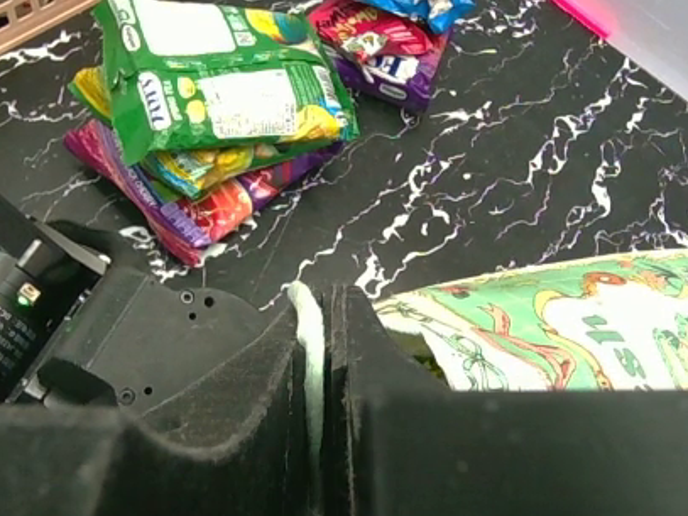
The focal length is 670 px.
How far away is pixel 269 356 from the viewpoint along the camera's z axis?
0.100m

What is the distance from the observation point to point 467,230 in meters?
0.519

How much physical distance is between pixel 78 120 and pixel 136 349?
35.5 cm

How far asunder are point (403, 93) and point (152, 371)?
399 mm

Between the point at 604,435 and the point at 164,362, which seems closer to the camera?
the point at 604,435

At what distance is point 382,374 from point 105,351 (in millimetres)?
131

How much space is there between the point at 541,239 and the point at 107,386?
1.327 feet

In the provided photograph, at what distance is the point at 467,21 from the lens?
0.636 metres

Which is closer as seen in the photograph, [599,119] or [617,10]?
[599,119]

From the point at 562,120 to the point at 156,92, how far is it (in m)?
0.367

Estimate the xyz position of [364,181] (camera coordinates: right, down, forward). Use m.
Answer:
(0.016, -0.060, 0.523)

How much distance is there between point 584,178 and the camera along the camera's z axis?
0.567 meters

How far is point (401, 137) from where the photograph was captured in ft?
1.808

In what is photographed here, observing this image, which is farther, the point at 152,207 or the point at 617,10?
the point at 617,10

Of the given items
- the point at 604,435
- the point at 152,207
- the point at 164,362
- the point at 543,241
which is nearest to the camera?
the point at 604,435

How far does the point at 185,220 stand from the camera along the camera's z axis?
1.482ft

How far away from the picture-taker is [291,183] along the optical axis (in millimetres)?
510

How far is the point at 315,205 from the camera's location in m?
0.504

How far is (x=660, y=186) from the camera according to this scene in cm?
57.9

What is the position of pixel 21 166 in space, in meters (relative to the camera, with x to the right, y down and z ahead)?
(-0.230, -0.065, 0.475)

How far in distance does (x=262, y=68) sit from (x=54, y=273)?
236mm

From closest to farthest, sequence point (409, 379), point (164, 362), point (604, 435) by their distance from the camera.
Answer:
point (604, 435) → point (409, 379) → point (164, 362)

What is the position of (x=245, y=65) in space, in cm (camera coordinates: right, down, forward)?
(-6.6, -12.9, 44.1)
